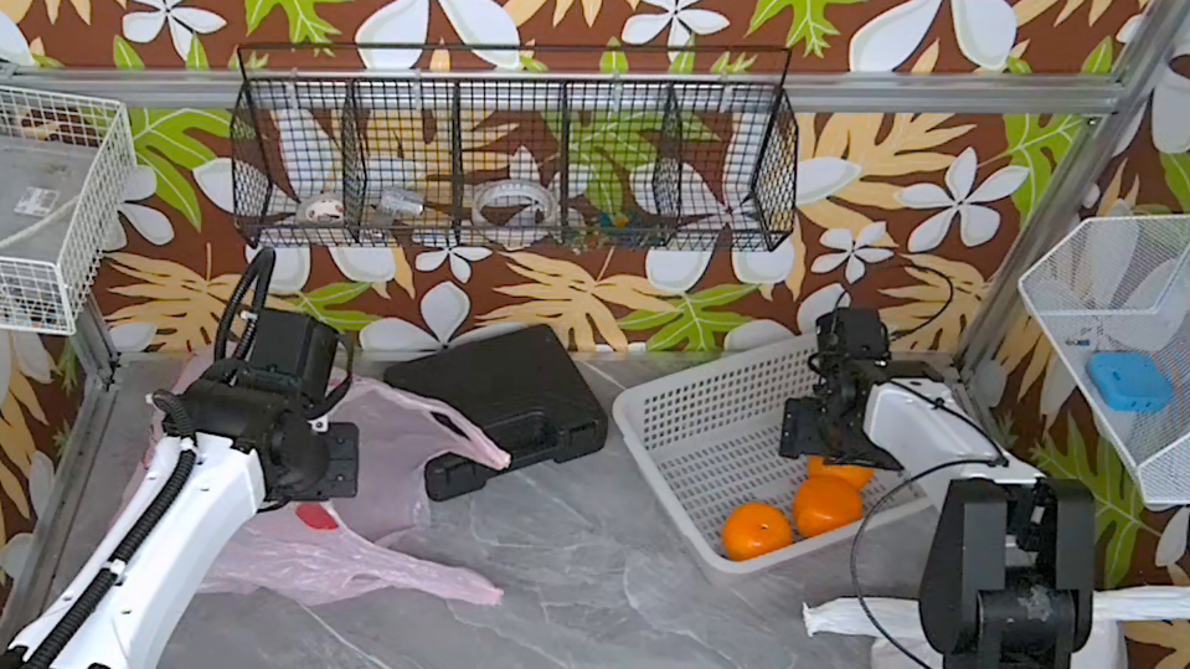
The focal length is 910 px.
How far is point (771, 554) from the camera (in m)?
0.930
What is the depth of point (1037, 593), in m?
0.626
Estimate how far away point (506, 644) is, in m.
0.972
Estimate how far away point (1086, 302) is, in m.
1.036
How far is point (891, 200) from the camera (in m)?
1.076
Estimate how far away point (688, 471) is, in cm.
110.1
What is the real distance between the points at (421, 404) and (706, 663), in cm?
40.4
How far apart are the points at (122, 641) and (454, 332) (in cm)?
83.2
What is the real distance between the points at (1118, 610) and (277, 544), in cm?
74.3
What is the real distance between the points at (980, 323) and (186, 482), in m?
1.077
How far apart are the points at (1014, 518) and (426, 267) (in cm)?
74.1
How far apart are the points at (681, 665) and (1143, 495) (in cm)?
43.7
